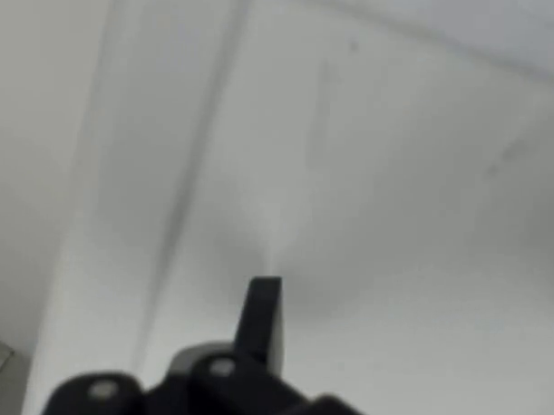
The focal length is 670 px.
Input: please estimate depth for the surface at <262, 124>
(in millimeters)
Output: 145 mm
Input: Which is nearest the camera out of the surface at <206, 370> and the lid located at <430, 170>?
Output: the surface at <206, 370>
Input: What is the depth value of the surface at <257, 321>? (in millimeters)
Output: 134 mm
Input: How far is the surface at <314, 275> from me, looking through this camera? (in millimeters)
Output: 160 mm
